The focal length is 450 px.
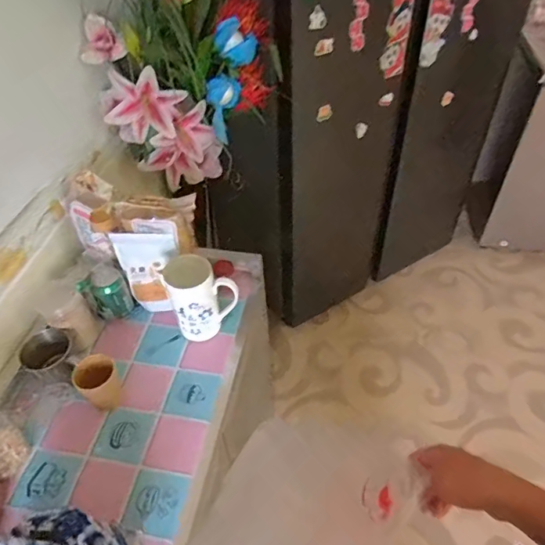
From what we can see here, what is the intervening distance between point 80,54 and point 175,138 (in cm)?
26.0

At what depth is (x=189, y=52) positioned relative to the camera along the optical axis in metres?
1.022

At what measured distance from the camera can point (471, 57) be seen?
1465mm

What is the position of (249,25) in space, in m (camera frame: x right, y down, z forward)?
(-0.051, -0.546, 0.996)

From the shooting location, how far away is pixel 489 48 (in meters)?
1.429

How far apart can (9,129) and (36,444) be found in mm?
590

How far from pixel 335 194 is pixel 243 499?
3.182 ft

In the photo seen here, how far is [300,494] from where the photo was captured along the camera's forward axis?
4.392 ft

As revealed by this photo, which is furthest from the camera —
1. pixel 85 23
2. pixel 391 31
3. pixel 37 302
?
pixel 391 31

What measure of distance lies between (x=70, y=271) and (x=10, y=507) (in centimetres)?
43.2

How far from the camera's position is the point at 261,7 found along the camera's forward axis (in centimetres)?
98.0

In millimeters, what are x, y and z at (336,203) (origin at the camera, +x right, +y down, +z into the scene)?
(217, -236, 1532)

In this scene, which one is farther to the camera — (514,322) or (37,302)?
(514,322)

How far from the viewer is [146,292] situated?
100.1 centimetres

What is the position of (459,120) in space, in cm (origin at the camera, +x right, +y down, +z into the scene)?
(70.8, -57.4, 170.7)

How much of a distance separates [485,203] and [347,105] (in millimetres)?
1072

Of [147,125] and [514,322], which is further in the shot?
[514,322]

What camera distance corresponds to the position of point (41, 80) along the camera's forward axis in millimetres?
915

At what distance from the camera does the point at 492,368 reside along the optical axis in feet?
5.478

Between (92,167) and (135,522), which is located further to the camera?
(92,167)

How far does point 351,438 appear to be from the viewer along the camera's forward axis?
60.91 inches

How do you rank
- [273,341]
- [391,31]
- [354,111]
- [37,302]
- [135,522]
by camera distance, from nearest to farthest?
[135,522] < [37,302] < [391,31] < [354,111] < [273,341]

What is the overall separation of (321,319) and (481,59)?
1025 mm
